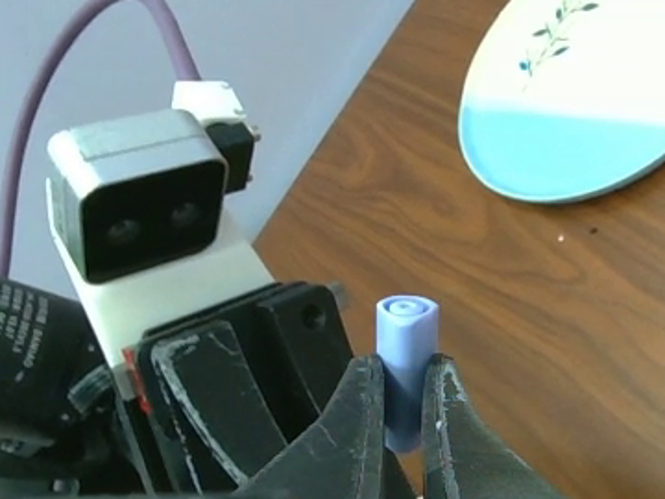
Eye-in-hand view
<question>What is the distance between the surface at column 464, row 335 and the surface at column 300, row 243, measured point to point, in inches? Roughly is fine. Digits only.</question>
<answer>9</answer>
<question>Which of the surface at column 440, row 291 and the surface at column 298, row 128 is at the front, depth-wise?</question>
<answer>surface at column 440, row 291</answer>
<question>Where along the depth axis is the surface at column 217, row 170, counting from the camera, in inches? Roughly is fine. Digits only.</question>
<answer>8</answer>
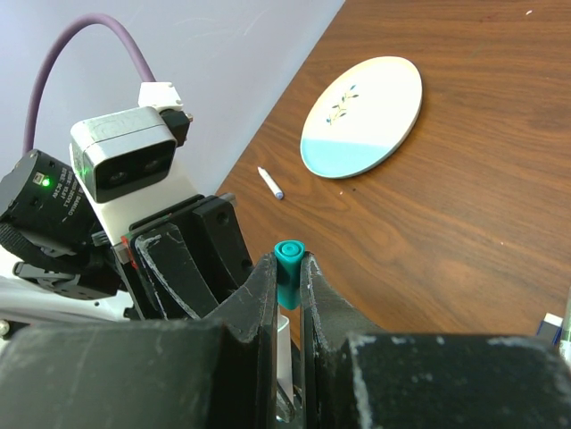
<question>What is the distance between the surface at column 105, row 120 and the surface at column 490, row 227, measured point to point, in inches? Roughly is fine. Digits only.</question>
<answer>13</answer>
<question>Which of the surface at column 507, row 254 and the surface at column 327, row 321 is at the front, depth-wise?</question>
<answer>surface at column 327, row 321</answer>
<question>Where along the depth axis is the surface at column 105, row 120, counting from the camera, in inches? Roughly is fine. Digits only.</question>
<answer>6</answer>
